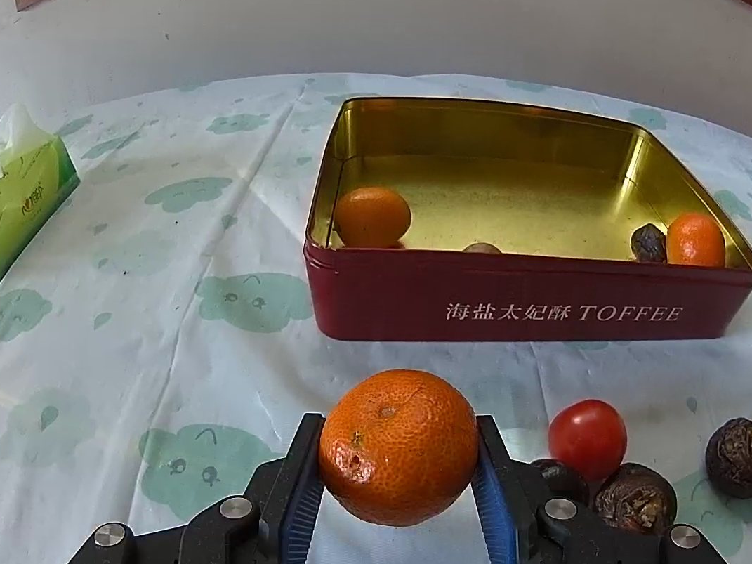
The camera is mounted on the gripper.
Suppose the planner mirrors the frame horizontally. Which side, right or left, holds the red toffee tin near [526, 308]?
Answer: left
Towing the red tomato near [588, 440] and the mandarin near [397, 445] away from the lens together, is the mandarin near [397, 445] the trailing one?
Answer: yes
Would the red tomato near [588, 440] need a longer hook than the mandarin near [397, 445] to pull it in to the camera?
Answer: yes
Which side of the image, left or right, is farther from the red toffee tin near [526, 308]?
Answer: left
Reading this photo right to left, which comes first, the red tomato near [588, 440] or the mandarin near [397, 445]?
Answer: the red tomato
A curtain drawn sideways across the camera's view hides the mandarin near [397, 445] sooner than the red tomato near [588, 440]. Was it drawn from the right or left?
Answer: left
